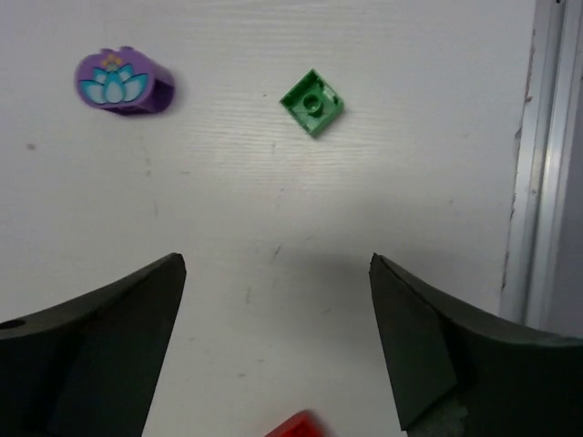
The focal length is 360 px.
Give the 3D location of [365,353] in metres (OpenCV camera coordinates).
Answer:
(0.058, 0.101, 0.278)

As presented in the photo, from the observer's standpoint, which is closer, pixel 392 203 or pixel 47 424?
pixel 47 424

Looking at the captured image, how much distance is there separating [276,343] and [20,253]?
247 mm

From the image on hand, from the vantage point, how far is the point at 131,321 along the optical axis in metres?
0.10

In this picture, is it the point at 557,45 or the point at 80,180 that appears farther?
the point at 80,180

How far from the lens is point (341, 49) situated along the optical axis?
0.26m

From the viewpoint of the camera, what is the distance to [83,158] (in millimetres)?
300

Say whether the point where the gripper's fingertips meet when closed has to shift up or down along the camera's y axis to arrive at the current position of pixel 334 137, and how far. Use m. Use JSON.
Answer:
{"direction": "up", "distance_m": 0.080}

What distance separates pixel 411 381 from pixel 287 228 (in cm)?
18.4

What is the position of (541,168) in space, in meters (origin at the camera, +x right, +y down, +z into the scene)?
(0.175, -0.039, 0.248)

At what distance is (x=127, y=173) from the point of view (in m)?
0.29

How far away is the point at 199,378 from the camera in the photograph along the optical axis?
1.000 ft

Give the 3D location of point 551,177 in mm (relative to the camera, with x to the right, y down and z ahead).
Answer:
(183, -33, 249)

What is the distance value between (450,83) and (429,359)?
0.22 meters

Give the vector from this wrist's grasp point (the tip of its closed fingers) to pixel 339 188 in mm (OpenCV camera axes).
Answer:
(42, -43, 117)

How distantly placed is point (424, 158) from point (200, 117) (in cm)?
17.2

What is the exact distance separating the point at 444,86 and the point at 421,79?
1.7 centimetres

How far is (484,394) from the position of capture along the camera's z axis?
2.54 inches

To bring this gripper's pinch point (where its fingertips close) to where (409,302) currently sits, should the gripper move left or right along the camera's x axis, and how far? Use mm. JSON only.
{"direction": "right", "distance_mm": 41}

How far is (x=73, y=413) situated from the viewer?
0.250 ft

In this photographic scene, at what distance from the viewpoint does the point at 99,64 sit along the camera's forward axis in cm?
25.4

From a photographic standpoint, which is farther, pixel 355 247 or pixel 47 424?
pixel 355 247

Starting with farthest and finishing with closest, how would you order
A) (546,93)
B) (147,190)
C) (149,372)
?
1. (147,190)
2. (546,93)
3. (149,372)

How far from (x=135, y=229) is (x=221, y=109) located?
124 mm

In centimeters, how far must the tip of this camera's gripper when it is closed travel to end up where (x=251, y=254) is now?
13.7

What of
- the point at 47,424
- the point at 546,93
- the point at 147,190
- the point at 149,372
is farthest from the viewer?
the point at 147,190

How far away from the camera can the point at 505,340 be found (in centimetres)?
6.3
